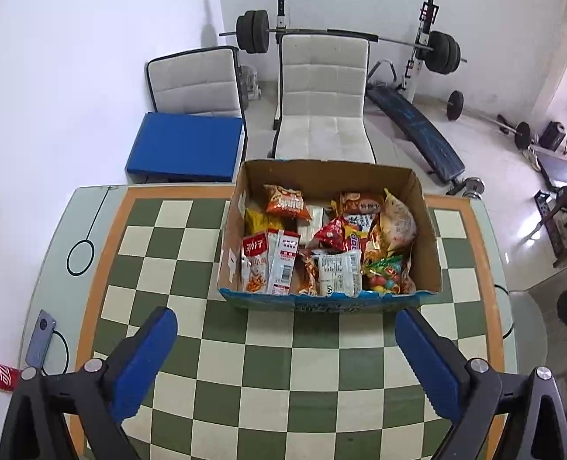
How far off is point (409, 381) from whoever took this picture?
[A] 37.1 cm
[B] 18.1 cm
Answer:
A
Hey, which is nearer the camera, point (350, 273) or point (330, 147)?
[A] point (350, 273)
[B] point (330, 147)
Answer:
A
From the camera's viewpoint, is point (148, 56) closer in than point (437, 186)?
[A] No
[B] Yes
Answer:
B
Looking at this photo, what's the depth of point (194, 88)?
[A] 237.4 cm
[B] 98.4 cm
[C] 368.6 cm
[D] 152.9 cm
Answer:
B
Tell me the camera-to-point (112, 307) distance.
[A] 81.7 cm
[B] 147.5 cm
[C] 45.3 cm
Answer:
C
